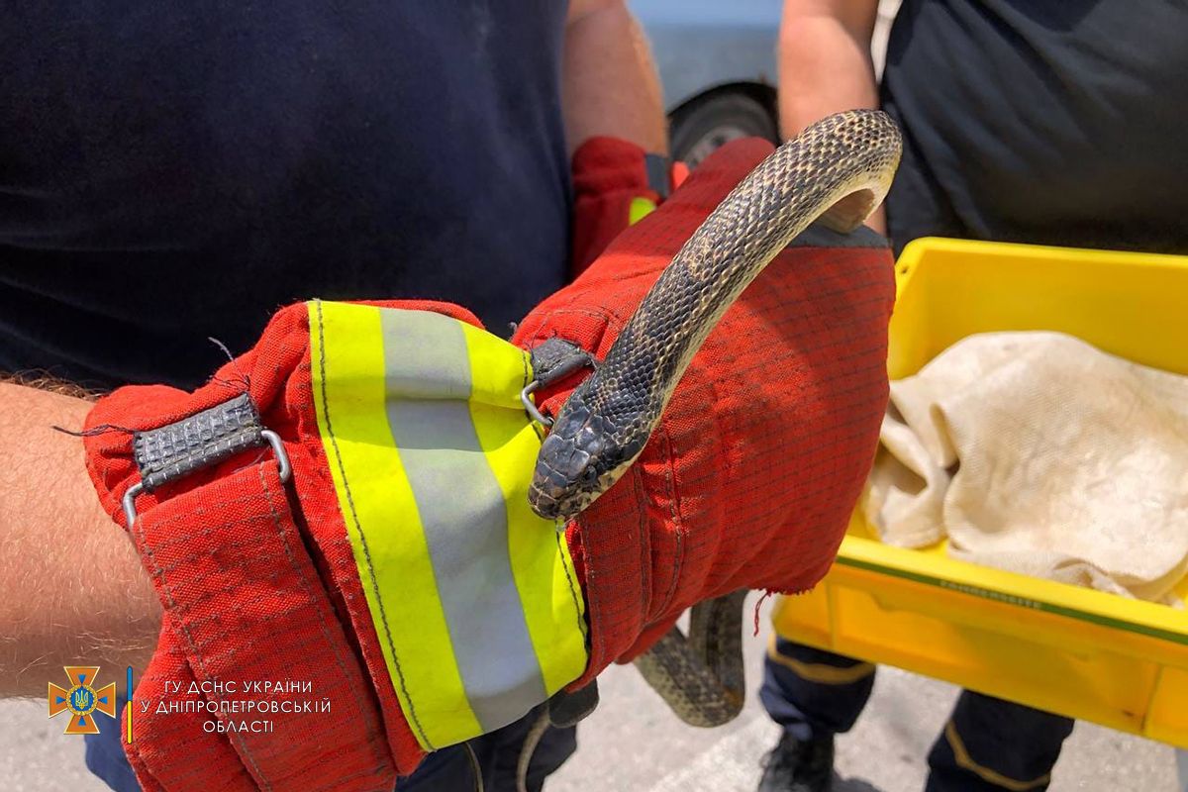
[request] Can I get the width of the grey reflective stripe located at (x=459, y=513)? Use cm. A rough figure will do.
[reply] 2 centimeters, roughly.
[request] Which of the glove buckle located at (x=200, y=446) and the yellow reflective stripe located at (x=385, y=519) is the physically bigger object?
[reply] the yellow reflective stripe
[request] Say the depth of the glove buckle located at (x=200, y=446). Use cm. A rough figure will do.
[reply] It's about 27 centimeters away.
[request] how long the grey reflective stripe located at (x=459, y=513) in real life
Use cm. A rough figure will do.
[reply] Roughly 11 centimeters.
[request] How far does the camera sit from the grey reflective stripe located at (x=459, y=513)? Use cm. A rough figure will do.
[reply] 29 centimeters.
